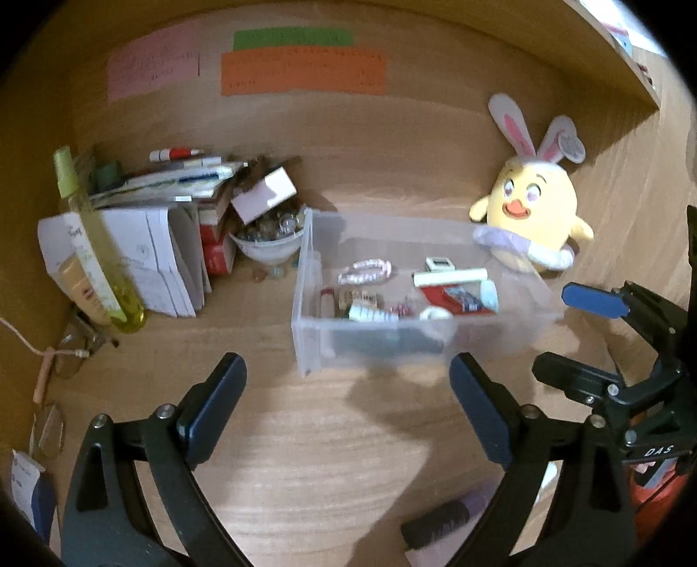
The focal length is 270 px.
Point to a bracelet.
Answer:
(366,275)

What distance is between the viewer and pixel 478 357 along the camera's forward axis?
24.4 centimetres

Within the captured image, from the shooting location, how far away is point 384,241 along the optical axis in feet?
1.066

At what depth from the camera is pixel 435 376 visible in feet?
0.775

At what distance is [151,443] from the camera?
0.164ft

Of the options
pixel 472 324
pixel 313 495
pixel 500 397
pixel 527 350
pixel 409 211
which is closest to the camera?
pixel 500 397

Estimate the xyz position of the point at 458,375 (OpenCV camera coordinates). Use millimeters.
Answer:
(47, 40, 103)

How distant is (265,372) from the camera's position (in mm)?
229

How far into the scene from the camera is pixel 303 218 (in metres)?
0.319

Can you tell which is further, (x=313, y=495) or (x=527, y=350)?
(x=527, y=350)

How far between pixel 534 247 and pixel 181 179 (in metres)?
0.424

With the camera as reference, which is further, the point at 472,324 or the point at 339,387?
the point at 339,387

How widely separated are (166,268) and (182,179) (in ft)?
0.300

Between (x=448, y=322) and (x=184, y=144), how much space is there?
0.375 metres

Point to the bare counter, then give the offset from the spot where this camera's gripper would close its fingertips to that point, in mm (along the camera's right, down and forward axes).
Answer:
(305, 436), offset (-34, 90, 57)

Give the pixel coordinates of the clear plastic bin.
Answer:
(418, 336)

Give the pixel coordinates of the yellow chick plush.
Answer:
(529, 210)

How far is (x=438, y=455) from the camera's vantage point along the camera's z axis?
0.177m

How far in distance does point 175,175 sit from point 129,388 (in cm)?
22.6

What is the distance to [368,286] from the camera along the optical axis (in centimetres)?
32.3

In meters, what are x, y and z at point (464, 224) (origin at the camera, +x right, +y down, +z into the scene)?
(0.149, -0.073, 0.314)
